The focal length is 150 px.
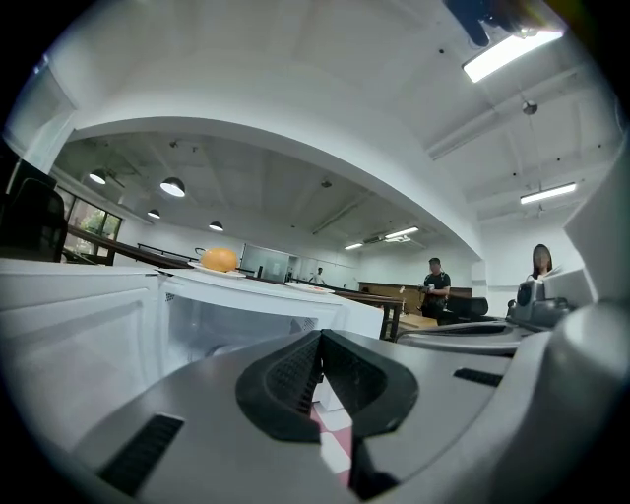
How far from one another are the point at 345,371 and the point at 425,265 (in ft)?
17.376

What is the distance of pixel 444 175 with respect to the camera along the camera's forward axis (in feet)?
6.839

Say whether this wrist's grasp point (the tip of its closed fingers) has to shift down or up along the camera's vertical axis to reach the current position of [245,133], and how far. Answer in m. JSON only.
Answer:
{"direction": "up", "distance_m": 1.121}

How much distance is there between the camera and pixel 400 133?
1.694 metres

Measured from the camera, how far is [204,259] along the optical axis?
0.306 metres

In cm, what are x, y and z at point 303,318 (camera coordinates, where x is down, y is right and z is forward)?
(15.2, -3.3, 34.9)

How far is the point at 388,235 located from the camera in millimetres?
4421

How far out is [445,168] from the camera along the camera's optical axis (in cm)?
212.2

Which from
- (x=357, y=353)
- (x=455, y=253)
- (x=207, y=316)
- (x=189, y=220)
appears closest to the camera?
(x=357, y=353)

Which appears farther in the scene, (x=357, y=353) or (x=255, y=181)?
(x=255, y=181)

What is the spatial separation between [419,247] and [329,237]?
3.299 m

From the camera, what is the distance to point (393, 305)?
1305 millimetres

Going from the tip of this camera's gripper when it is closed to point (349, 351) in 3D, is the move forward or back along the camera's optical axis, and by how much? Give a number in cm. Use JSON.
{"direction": "back", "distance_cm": 3.7}

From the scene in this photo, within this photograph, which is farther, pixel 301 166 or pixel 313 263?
pixel 313 263

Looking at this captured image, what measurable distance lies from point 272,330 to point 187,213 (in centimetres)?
627.3

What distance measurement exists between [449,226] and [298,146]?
2.412 m

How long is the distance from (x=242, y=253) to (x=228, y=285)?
5.389m

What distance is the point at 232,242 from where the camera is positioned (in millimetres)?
4912

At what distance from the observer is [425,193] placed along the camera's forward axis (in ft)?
5.561

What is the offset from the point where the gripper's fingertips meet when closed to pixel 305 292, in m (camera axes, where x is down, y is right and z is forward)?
(0.034, -0.036, 0.246)

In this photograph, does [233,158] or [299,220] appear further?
[299,220]

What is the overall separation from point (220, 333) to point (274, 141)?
1430 mm

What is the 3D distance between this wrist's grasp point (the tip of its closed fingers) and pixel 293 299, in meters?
0.161

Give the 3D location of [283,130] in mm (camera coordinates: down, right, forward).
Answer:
(-1092, -294, 1036)

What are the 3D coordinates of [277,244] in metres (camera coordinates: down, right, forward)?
(-0.460, -1.499, 5.439)

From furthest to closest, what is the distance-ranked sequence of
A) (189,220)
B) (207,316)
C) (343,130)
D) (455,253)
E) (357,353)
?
(189,220), (455,253), (343,130), (207,316), (357,353)

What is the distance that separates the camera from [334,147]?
1.203 m
